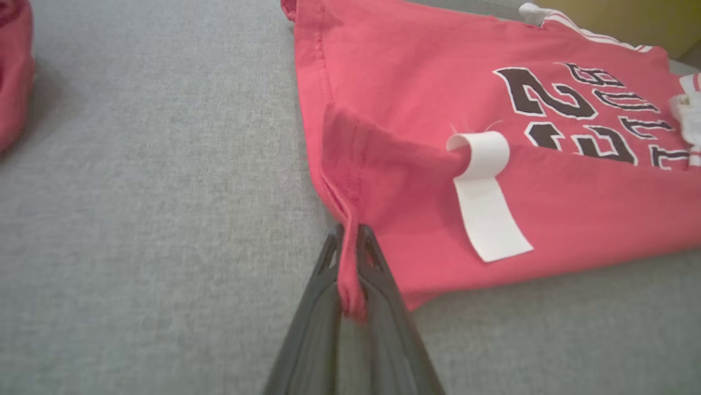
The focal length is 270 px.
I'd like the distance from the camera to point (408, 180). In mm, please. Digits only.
114
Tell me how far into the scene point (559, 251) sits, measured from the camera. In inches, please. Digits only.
4.6
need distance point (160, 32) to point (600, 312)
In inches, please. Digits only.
11.8
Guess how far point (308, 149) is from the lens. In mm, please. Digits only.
125
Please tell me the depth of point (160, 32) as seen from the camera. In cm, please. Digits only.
17.3
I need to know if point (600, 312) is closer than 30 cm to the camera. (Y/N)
Y.
